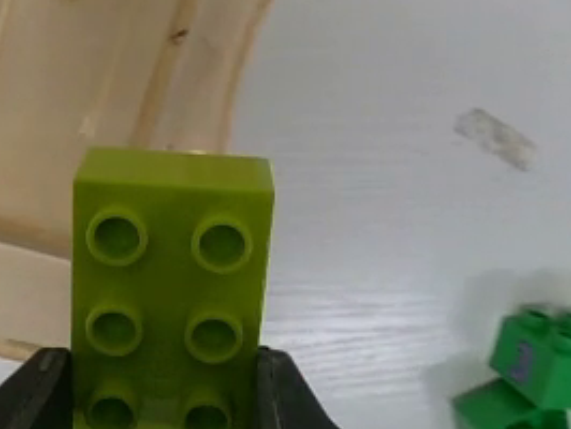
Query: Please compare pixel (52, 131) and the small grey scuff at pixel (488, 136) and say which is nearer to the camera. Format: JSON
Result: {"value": "pixel (52, 131)"}
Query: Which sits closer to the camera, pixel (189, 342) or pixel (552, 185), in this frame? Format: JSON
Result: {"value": "pixel (189, 342)"}
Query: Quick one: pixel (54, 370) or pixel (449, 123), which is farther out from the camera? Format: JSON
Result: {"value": "pixel (449, 123)"}
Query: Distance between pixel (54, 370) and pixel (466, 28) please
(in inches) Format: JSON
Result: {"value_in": 7.2}
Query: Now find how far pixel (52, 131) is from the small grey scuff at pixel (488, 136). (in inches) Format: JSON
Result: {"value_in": 5.4}
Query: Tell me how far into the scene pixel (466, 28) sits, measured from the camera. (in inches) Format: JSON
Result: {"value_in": 10.4}
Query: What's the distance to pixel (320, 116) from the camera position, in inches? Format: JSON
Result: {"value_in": 10.2}
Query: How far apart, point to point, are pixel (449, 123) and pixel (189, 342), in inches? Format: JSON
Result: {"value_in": 6.3}
